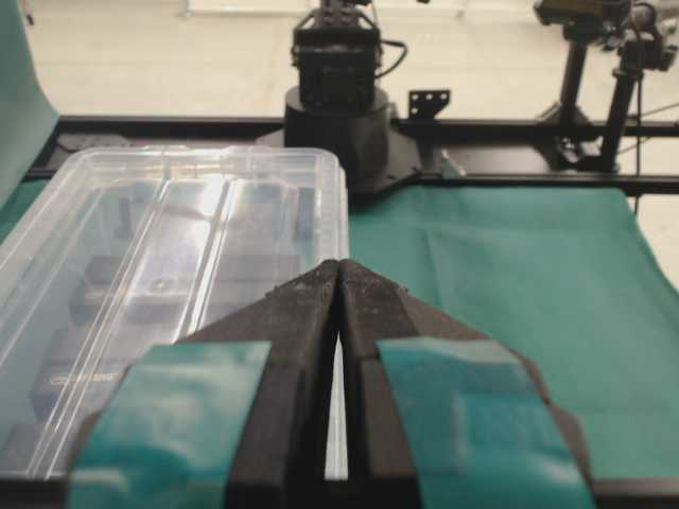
the point at (502, 242) camera range: 724 mm
camera-to-point at (559, 226) distance: 751 mm
how much farther the point at (232, 106) is than the point at (497, 146): 2050 mm
estimated 3D distance, the point at (502, 242) to the point at (232, 106): 2362 mm
camera depth of the point at (642, 128): 876 mm
